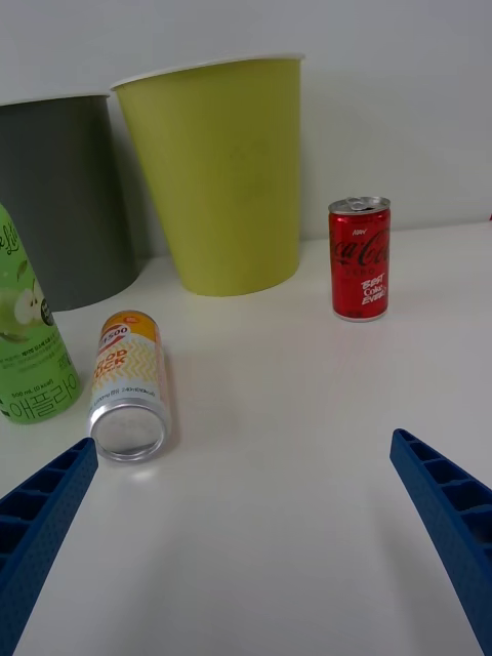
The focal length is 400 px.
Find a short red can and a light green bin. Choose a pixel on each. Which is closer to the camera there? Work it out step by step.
Short red can: pixel (360, 259), depth ≈ 34.5 cm
Light green bin: pixel (220, 173), depth ≈ 39.7 cm
Depths: 34.5 < 39.7
Closer: short red can
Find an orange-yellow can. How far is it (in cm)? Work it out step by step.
Position in the image: (129, 385)
Edge pixels: (91, 390), (166, 383)
Size in pixels = √((166 - 91)² + (390 - 383)²) = 75 px
Actual size ≈ 5.0 cm
Depth = focal length · actual size / size in pixels = 400 · 5.0 / 75 = 26.7 cm
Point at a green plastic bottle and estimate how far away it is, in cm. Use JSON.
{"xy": [29, 328], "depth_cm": 28.8}
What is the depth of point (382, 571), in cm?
18.5
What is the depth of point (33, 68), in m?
0.519
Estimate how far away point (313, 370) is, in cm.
32.5
